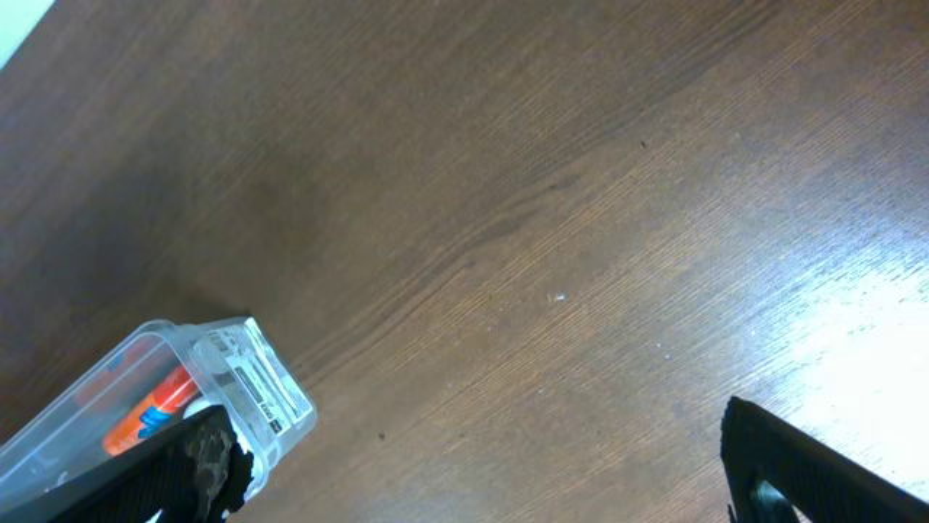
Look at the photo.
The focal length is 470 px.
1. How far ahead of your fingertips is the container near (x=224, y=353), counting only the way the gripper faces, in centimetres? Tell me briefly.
About 21.0 cm, forward only.
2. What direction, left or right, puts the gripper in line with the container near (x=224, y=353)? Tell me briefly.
Should be left.
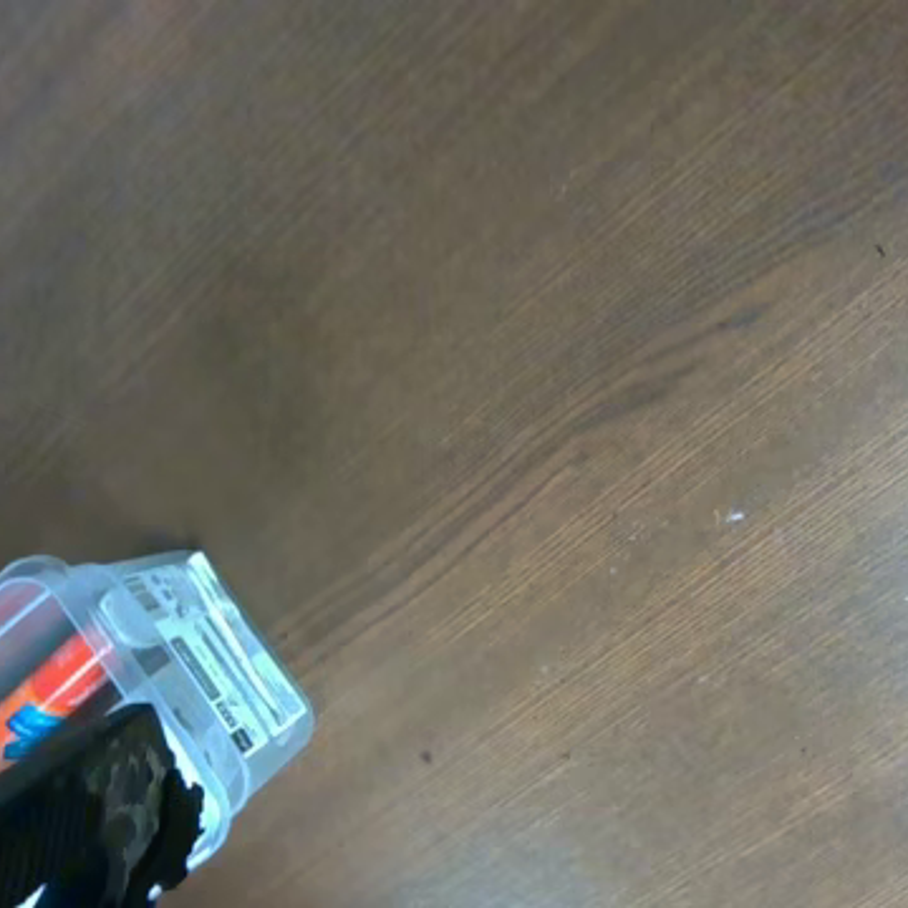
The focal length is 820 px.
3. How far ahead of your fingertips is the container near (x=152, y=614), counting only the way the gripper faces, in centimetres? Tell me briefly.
About 21.0 cm, forward only.
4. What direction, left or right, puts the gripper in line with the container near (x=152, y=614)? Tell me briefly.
Should be left.
